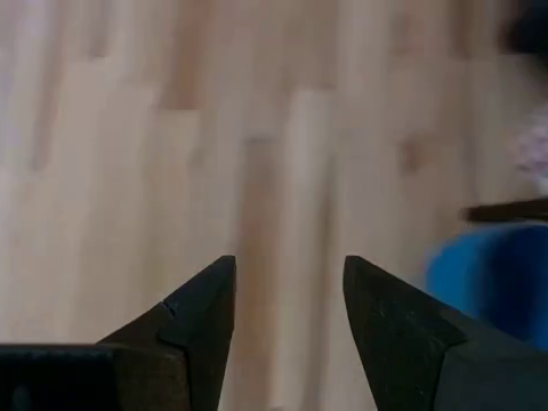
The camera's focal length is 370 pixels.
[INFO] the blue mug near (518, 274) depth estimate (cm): 23.8
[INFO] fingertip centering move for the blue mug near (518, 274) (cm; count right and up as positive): 15.6, -6.6
